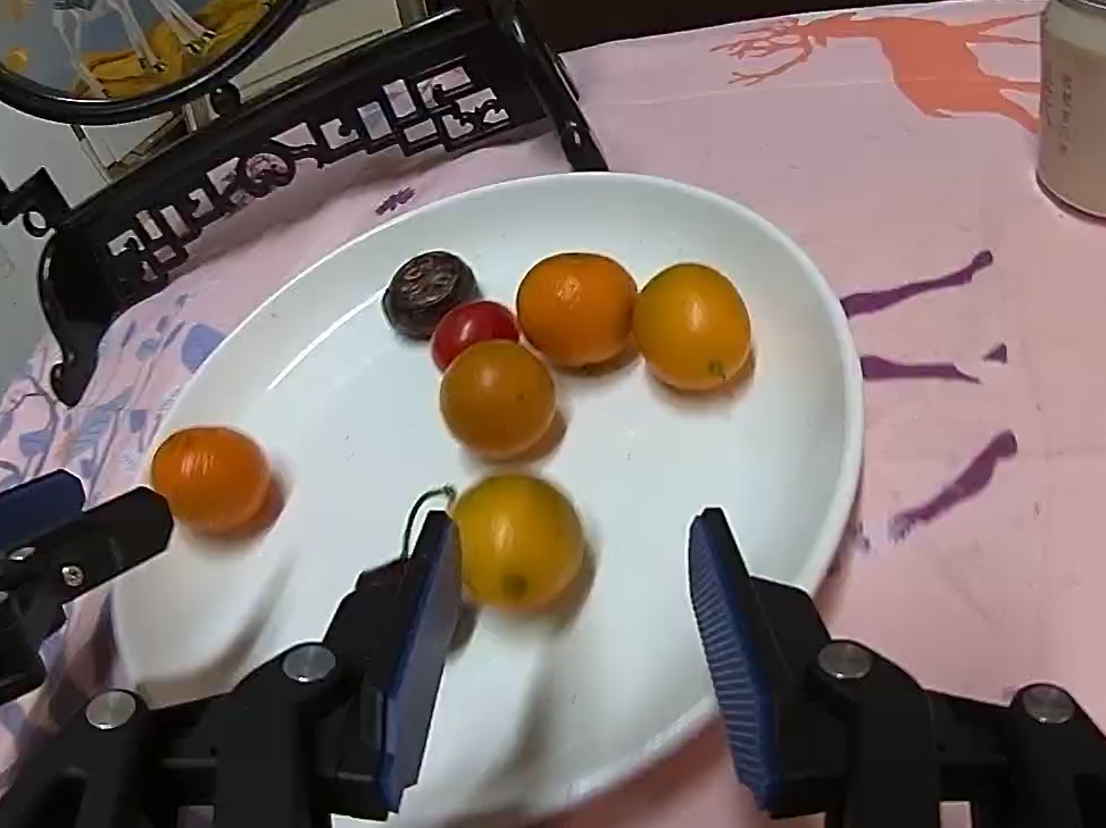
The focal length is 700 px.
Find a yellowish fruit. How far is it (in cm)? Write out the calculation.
Pixel: (517, 526)
Endpoints: (508, 474), (532, 611)
Apparent size = sqrt((532 - 508)**2 + (611 - 474)**2) = 139 px
Physical size ~ 3.4 cm
Depth = focal length * physical size / apparent size = 700 * 3.4 / 139 = 17.1 cm
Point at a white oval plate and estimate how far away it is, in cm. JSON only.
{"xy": [555, 711], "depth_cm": 15.7}
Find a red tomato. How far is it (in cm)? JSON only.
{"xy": [479, 322], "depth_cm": 23.9}
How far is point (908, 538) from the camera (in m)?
0.166
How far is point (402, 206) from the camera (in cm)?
39.5
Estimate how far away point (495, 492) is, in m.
0.170
